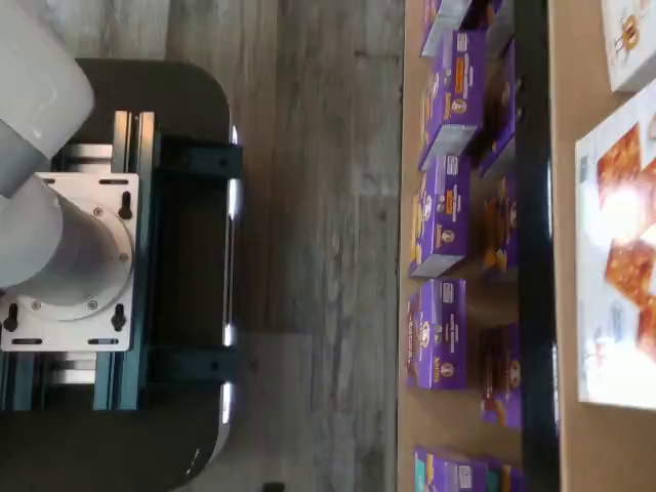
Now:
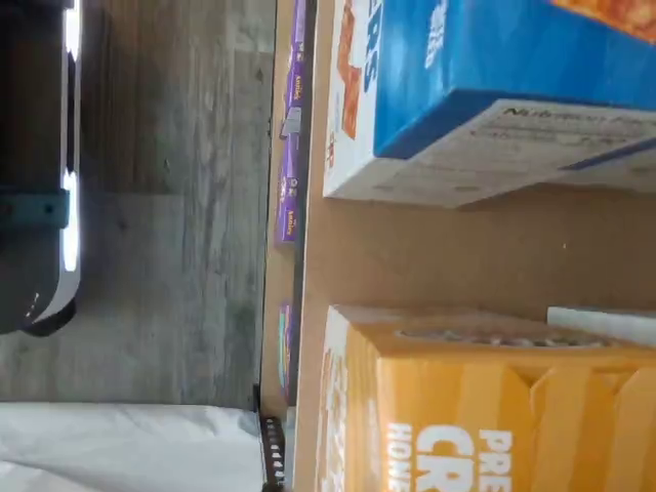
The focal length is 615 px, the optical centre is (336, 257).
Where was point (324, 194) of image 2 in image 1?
[580, 399]
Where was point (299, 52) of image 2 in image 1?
[439, 203]
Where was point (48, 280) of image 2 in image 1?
[210, 435]
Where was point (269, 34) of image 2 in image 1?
[391, 179]
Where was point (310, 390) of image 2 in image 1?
out of view
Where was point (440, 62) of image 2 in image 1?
out of view
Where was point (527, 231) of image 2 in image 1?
out of view
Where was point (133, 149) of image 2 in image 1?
[265, 290]
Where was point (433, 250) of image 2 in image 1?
out of view
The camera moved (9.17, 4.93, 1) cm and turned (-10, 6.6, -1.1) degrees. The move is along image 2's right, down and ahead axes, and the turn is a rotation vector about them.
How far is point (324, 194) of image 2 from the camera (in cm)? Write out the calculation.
In image 1: (580, 399)
Lens distortion: small
With the camera's turn undone = (580, 399) rotated by (10, -6.6, 1.1) degrees = (495, 290)
Shift in x = 495 - 324 = 171 px
Pixels from centre = 495 - 336 = 159 px
Depth = (focal length × move right - pixels from centre × move ahead) / shift = (615 × 9.17 - 159 × 1) / 171 = (5639.55 - 159) / 171 = 5480.55 / 171 = 32.1 cm
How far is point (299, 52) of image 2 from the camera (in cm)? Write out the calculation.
In image 1: (439, 203)
Lens distortion: small
With the camera's turn undone = (439, 203) rotated by (10, -6.6, 1.1) degrees = (371, 95)
Shift in x = 371 - 299 = 72 px
Pixels from centre = 371 - 336 = 35 px
Depth = (focal length × move right - pixels from centre × move ahead) / shift = (615 × 9.17 - 35 × 1) / 72 = (5639.55 - 35) / 72 = 5604.55 / 72 = 77.8 cm
